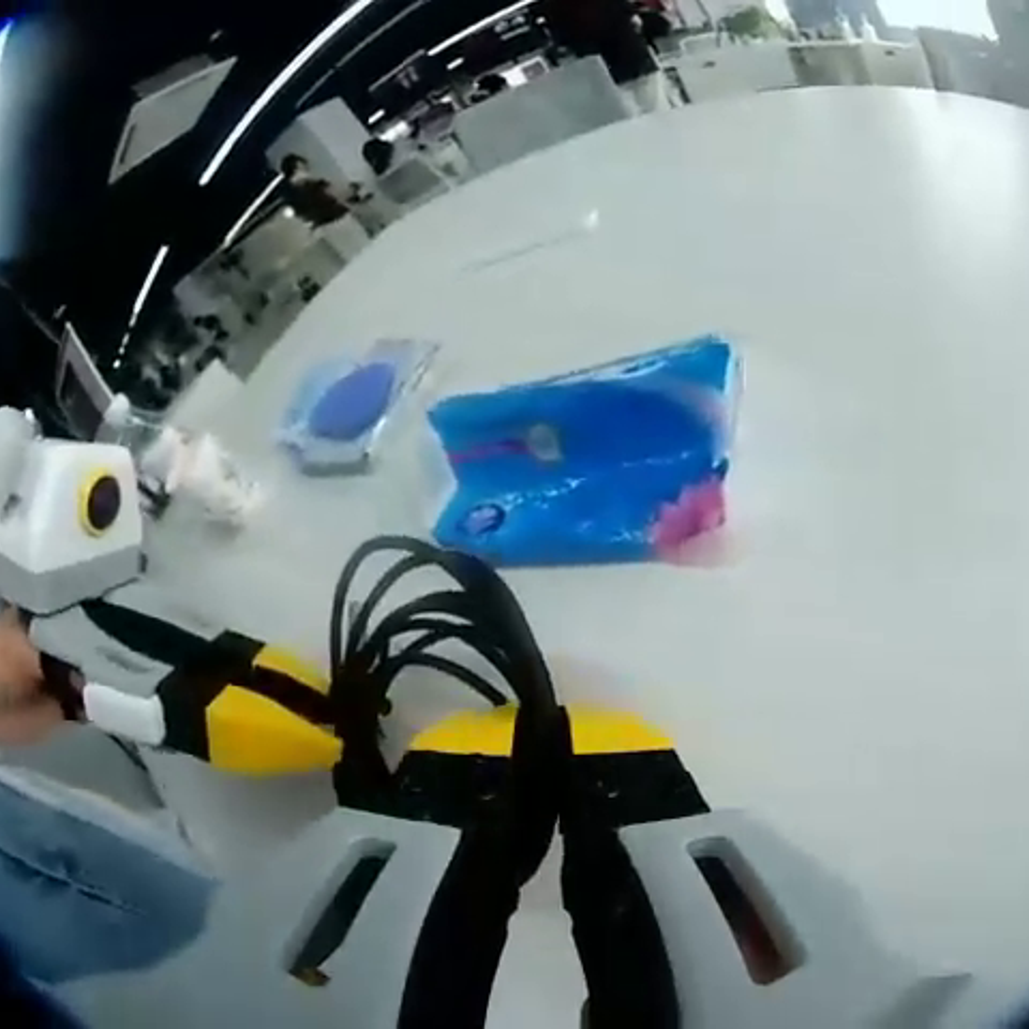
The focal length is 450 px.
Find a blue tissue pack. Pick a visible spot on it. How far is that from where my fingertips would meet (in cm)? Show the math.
Where the fingertips would meet: at (571, 684), depth ≈ 12.8 cm
Blue tissue pack: at (588, 466), depth ≈ 18.6 cm
Ahead = object depth − fingertip depth = 18.6 − 12.8 = 5.8 cm
Right of the fingertips ≈ 1.1 cm
Down from the fingertips ≈ -6.9 cm
Distance = √(ahead² + right² + down²) = √(5.8² + 1.1² + (-6.9)²) = 9.1 cm
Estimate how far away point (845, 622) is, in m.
0.11
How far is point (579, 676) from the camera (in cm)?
14.5
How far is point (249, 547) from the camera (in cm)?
32.6
